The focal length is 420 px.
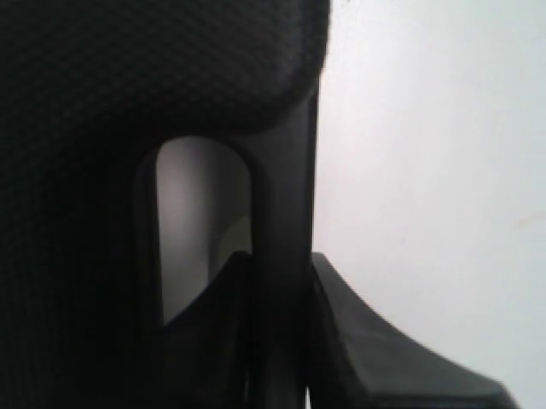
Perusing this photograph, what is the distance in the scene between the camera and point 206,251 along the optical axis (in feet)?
0.470

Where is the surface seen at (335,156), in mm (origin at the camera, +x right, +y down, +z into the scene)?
(22, -11, 143)

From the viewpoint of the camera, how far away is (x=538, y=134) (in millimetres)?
152

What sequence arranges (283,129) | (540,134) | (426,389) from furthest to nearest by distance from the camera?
(540,134) > (283,129) > (426,389)

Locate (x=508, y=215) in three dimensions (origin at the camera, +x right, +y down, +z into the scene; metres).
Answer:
(0.089, 0.010, 0.159)

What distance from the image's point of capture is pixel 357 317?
3.23 inches

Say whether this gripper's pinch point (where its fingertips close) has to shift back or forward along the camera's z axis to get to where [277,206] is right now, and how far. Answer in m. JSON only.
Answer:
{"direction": "back", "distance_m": 0.037}

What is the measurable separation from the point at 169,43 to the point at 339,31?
8.2cm

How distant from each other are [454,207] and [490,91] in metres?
0.042

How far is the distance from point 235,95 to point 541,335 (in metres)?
0.179

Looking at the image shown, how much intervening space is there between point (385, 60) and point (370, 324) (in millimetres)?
90

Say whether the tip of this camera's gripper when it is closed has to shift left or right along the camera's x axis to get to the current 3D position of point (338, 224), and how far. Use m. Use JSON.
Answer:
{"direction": "right", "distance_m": 0.022}

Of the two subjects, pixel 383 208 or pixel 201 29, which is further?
pixel 383 208

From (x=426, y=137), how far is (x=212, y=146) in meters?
0.073

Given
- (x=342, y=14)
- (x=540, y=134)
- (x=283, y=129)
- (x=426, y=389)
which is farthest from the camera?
(x=540, y=134)

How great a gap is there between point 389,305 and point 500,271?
0.046 metres

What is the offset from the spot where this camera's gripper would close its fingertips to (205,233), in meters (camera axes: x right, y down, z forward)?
(-0.024, -0.018, 0.021)

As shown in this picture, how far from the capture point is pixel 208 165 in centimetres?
13.5

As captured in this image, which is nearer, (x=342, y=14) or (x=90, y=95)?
(x=90, y=95)

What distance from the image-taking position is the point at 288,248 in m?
0.087

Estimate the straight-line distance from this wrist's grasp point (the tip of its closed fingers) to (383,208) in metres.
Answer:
0.056

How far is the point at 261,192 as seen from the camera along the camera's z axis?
0.083 metres

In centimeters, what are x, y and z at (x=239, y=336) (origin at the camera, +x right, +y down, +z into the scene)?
(-0.6, 2.6, 7.2)

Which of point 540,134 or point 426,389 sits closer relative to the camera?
point 426,389

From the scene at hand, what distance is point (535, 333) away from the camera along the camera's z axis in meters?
0.177

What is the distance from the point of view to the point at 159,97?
67mm

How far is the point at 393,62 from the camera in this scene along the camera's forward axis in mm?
137
